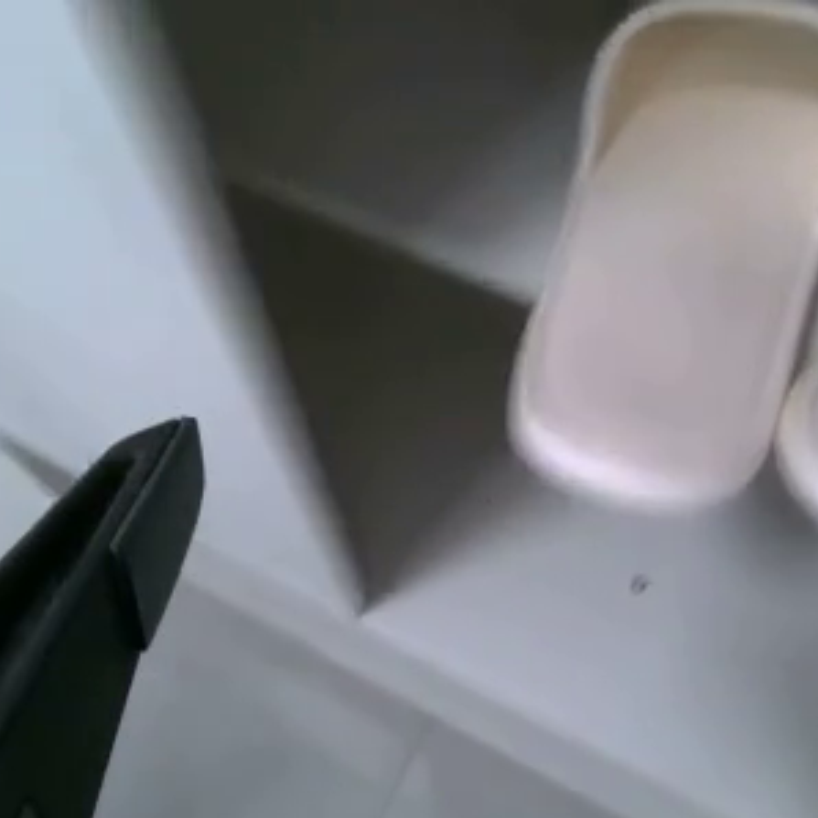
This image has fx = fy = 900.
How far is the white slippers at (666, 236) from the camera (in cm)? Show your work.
True span ≈ 8.1 cm
Edge pixels: (568, 203), (815, 286)
Apparent span = √((815 - 568)² + (286 - 203)²) = 261 px
Distance = focal length · true span / apparent span = 900 · 8.1 / 261 = 27.9 cm
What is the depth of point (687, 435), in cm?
24.8
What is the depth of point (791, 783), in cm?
44.0
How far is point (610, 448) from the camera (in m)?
0.246
